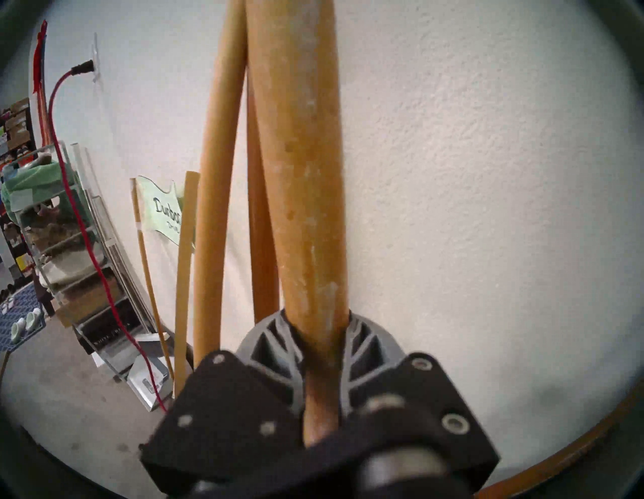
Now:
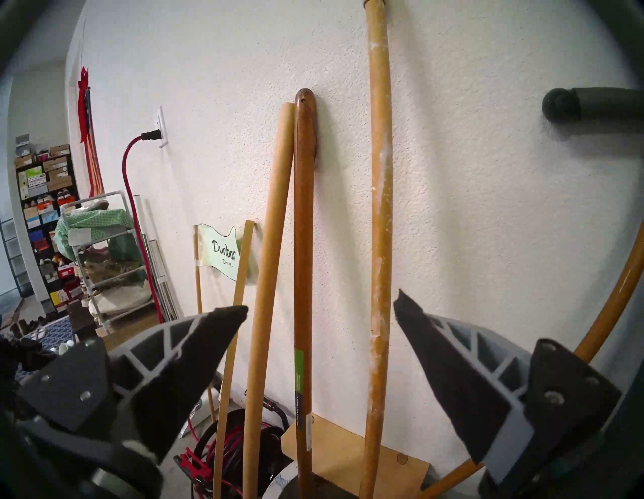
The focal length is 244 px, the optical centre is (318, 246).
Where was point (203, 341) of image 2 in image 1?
on the gripper
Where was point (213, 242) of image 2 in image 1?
[155, 199]
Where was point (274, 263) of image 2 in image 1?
[215, 243]
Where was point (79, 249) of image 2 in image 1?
[21, 214]
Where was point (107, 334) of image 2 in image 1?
[59, 306]
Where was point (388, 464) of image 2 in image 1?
hidden
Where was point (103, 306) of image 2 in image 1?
[53, 275]
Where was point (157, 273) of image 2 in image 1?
[105, 235]
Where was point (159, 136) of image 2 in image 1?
[91, 68]
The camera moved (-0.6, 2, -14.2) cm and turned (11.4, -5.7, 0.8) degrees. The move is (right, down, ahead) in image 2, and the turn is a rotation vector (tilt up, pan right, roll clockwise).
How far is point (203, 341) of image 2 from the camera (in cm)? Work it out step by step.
Match in image 1: it moves with the camera, so can't triangulate
Depth ~ 8.4 cm
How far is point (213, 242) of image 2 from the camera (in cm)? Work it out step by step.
Match in image 1: (155, 199)
Lens distortion: too large to triangulate
Depth ~ 68.0 cm
